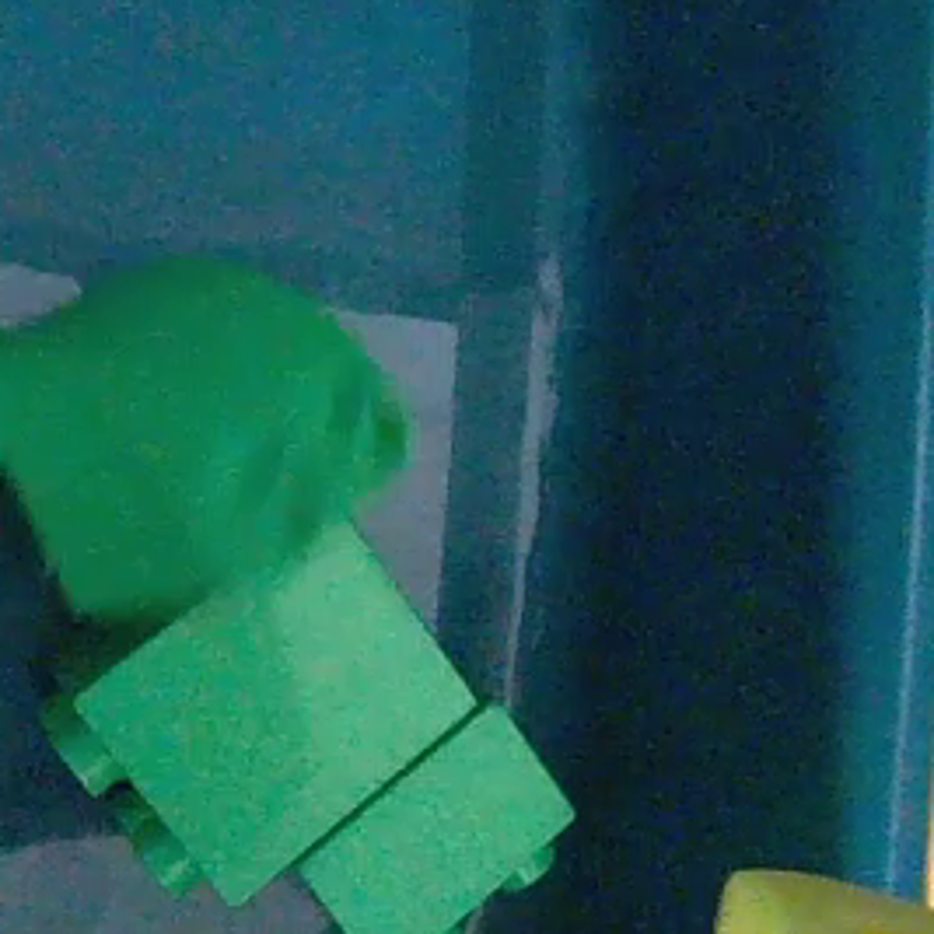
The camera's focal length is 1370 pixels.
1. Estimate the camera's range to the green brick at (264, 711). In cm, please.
Around 15.8 centimeters.
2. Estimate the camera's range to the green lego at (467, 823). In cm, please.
Around 16.5 centimeters.
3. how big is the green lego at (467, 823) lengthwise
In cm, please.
Around 3.1 centimeters.
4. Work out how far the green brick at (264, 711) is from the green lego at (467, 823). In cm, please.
Around 2.9 centimeters.
